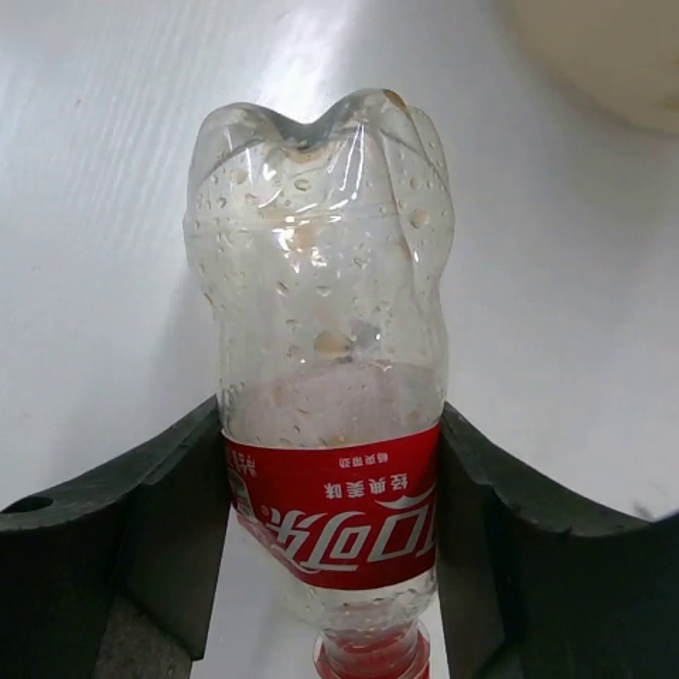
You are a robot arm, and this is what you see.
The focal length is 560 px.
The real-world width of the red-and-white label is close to 44 millimetres.
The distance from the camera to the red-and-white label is 111 millimetres.
